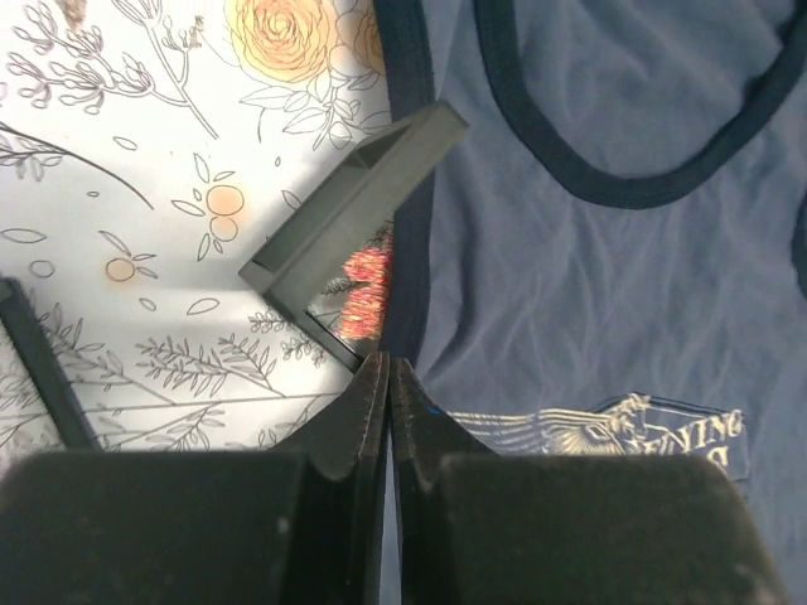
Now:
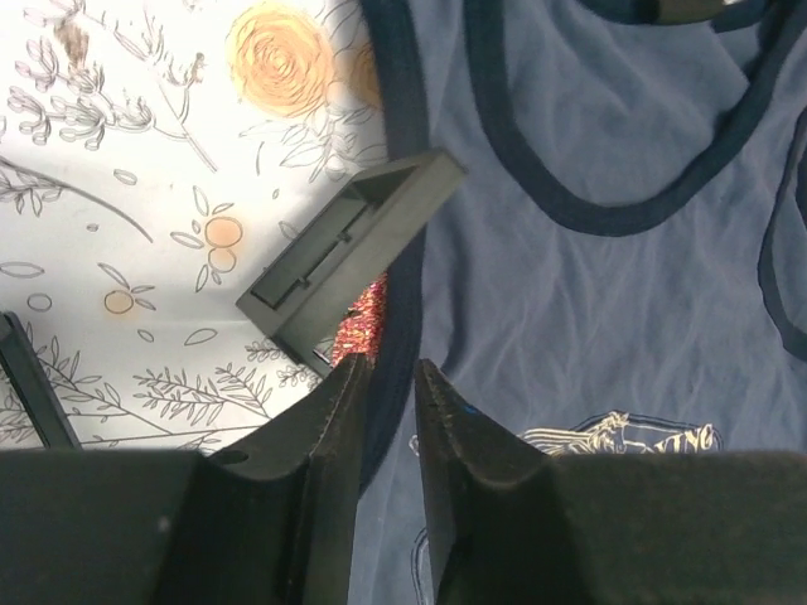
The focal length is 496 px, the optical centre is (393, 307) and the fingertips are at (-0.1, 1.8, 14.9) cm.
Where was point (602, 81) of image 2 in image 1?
[619, 44]
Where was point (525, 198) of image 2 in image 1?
[537, 167]
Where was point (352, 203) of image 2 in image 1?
[356, 171]
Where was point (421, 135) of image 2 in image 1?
[426, 99]
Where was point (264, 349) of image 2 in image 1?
[268, 320]
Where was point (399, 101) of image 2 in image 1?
[402, 63]
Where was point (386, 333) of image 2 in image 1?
[393, 304]
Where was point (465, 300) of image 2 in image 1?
[475, 273]
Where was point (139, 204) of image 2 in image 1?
[139, 171]
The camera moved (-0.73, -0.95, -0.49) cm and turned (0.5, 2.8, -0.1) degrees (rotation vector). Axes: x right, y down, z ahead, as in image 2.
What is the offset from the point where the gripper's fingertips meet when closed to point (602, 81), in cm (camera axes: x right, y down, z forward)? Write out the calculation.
In image 1: (619, 44)
Lens distortion: small
Corrected for the turn = (619, 44) rotated by (-0.5, -2.8, 0.1) degrees = (590, 55)
Disparity in y = 55 − 81 = -26 px
Pixels from centre = 55 − 307 = -252 px
Depth = (focal length × move down − pixels from centre × move ahead) ÷ disparity = (496 × (-0.95) − (-252) × (-0.49)) ÷ (-26) = (-471.2 − 123.48) ÷ (-26) = -594.68 ÷ (-26) = 22.9 cm
Right of the camera = (x − centre x) × depth ÷ focal length = (602 − 393) × 22.9 ÷ 496 = 9.6 cm
Down from the camera = (y − centre y) × depth ÷ focal length = (81 − 307) × 22.9 ÷ 496 = -10.4 cm
Offset = (right, down, depth) − fingertips = (9.6, -10.4, 22.9) − (-0.1, 1.8, 14.9) = (9.7, -12.2, 8.0) cm
Between the fingers? no
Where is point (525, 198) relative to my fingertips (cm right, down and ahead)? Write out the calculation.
In image 1: (537, 167)
Lens distortion: small
Corrected for the turn = (537, 167) rotated by (-0.5, -2.8, 0.1) degrees = (511, 174)
Disparity in y = 174 − 198 = -24 px
Pixels from centre = 174 − 307 = -133 px
Depth = (focal length × move down − pixels from centre × move ahead) ÷ disparity = (496 × (-0.95) − (-133) × (-0.49)) ÷ (-24) = (-471.2 − 65.17) ÷ (-24) = -536.37 ÷ (-24) = 22.3 cm
Right of the camera = (x − centre x) × depth ÷ focal length = (525 − 393) × 22.3 ÷ 496 = 5.9 cm
Down from the camera = (y − centre y) × depth ÷ focal length = (198 − 307) × 22.3 ÷ 496 = -4.9 cm
Offset = (right, down, depth) − fingertips = (5.9, -4.9, 22.3) − (-0.1, 1.8, 14.9) = (6.0, -6.7, 7.4) cm
Between the fingers? no
